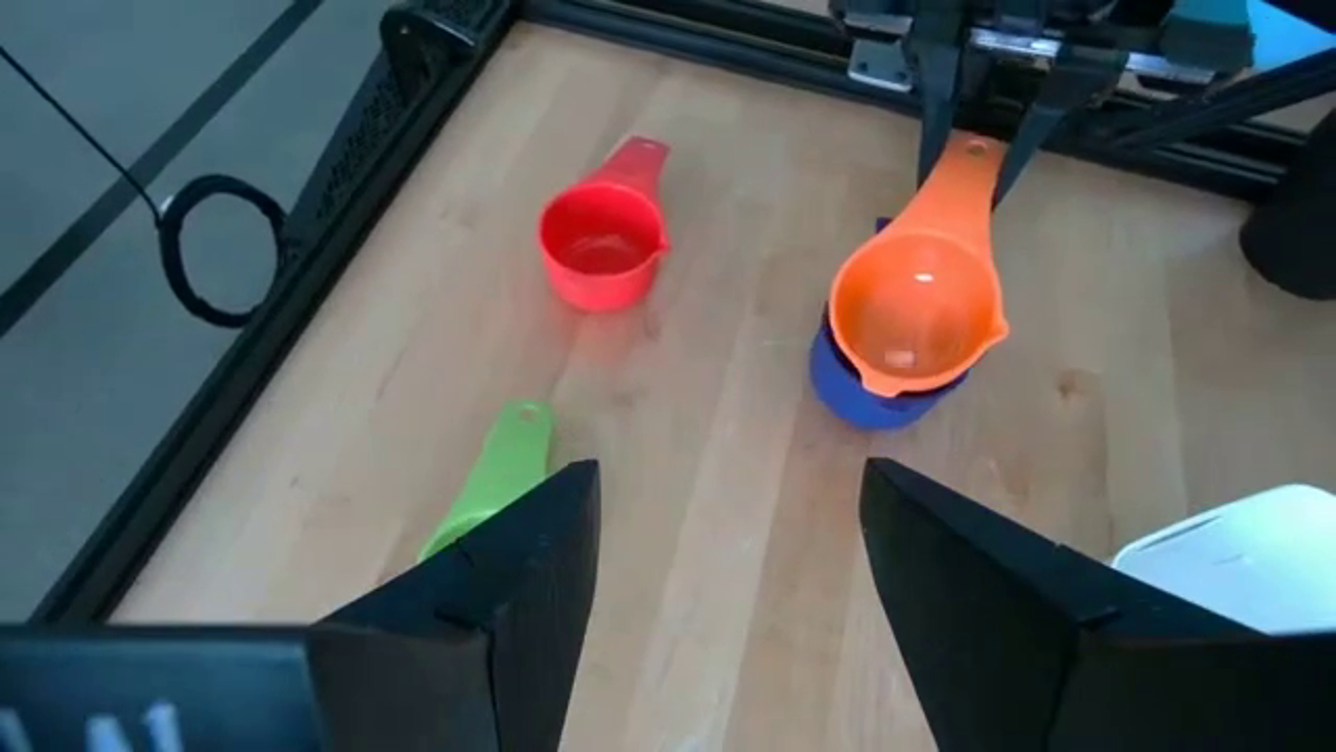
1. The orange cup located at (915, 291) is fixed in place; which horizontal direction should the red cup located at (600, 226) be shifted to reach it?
Right.
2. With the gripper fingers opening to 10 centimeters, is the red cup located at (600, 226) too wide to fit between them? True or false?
False.
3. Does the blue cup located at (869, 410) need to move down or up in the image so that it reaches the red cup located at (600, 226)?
Up.
